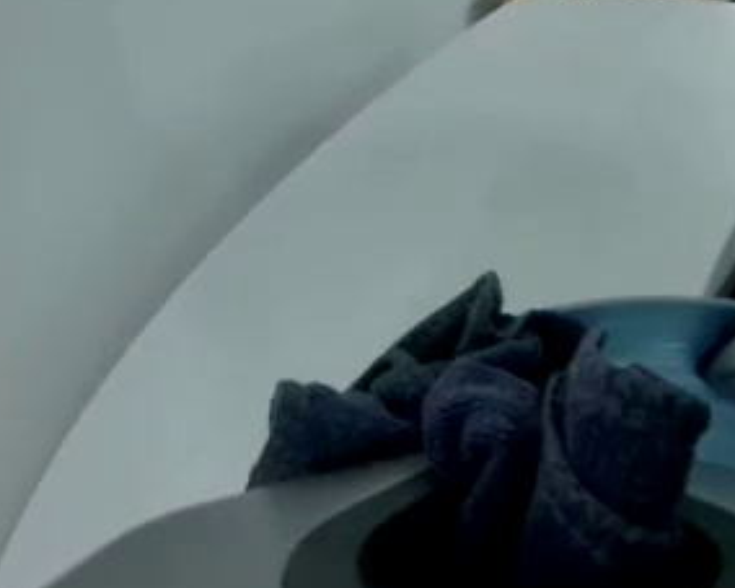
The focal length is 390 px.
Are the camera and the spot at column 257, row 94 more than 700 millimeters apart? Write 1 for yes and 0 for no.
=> 0
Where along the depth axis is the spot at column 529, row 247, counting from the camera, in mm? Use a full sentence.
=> The spot at column 529, row 247 lies at roughly 205 millimeters from the camera.
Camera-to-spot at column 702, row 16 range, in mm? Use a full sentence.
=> The spot at column 702, row 16 sits 298 millimeters from the camera.
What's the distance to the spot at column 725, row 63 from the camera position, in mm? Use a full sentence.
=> Looking through the camera, the spot at column 725, row 63 is about 240 millimeters away.
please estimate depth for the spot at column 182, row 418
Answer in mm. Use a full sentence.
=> In camera coordinates, the spot at column 182, row 418 has a depth of 198 millimeters.
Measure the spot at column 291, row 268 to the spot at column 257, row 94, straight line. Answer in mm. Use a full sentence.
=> Measured in 3D, the distance from the spot at column 291, row 268 to the spot at column 257, row 94 is 232 millimeters.
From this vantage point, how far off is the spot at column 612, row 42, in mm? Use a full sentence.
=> Measured from the camera, the spot at column 612, row 42 is 307 millimeters away.
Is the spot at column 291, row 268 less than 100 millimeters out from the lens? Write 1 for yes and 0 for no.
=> 0
